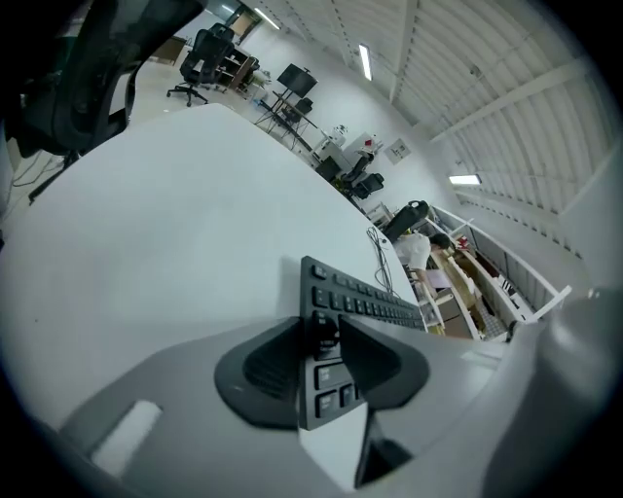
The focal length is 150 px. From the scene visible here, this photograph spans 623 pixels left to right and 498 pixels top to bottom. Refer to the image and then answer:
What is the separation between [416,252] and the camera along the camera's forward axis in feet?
3.891

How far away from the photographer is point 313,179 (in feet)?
1.074

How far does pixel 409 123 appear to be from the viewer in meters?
2.681

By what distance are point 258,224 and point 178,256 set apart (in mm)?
79

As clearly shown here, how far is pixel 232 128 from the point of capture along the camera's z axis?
19.1 cm

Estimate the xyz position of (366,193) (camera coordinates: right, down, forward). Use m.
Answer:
(1.237, -1.276, 3.237)

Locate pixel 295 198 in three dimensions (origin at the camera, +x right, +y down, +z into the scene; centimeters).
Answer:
(-2.8, -7.4, 21.9)

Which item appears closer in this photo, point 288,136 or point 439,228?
point 439,228

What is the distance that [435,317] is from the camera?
1.151 metres

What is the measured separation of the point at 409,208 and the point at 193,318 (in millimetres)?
1549

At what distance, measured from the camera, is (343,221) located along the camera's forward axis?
0.317 metres

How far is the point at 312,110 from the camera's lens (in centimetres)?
325.7

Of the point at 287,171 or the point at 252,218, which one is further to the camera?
the point at 287,171

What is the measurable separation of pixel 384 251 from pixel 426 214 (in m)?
1.057

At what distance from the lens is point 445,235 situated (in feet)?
3.864

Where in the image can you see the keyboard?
(366, 302)

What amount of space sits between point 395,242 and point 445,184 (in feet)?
11.672

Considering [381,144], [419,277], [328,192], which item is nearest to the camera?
[328,192]
